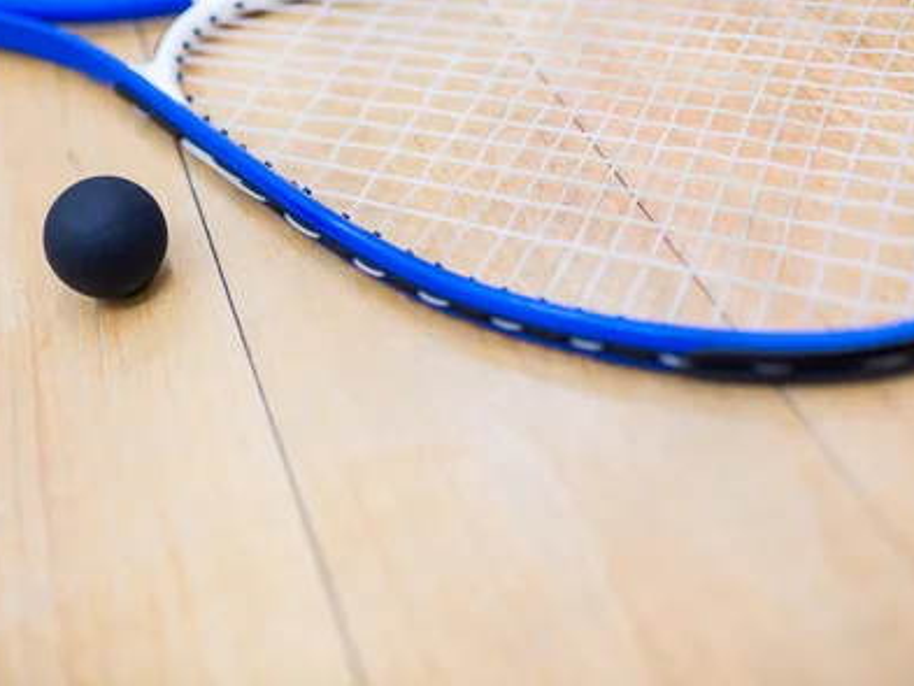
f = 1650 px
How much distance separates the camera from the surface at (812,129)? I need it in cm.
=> Depth: 56.1 centimeters.
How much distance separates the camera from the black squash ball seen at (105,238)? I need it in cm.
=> Depth: 52.7 centimeters.
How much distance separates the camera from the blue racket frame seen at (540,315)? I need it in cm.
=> Depth: 50.1 centimeters.
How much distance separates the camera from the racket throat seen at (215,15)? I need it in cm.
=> Depth: 63.1 centimeters.
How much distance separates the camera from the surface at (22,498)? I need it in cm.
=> Depth: 51.5 centimeters.
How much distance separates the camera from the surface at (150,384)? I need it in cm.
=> Depth: 53.4 centimeters.
